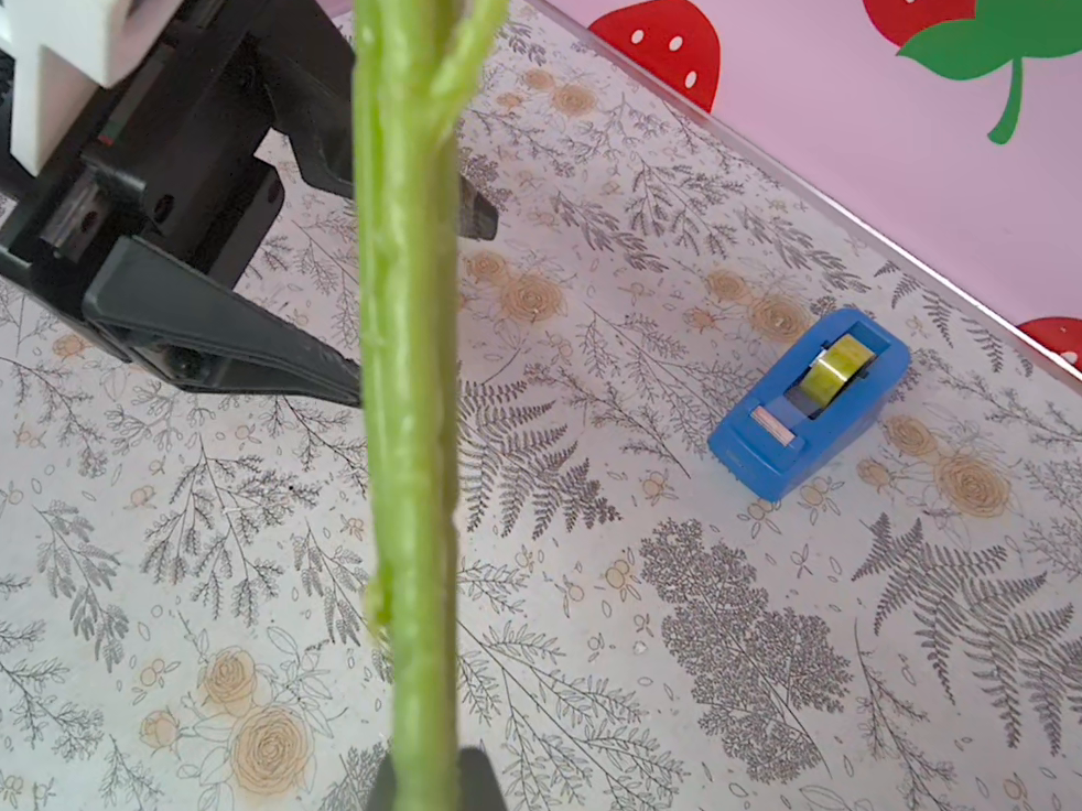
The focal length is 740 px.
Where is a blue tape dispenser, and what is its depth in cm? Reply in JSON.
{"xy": [818, 398], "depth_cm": 43.5}
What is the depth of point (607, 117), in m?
0.646
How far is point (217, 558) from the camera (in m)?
0.424
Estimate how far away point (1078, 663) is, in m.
0.392
